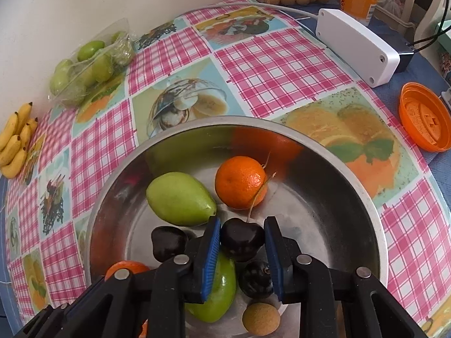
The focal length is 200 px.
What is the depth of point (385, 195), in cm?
13.4
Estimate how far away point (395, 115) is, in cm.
15.7
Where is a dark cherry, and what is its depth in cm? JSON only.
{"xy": [241, 238], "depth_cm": 11.1}
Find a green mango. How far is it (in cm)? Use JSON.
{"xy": [179, 199], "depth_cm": 12.9}
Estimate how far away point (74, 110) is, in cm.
25.7
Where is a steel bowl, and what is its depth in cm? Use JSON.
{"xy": [349, 187], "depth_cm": 11.4}
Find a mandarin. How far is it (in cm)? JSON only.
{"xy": [239, 181], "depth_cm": 12.7}
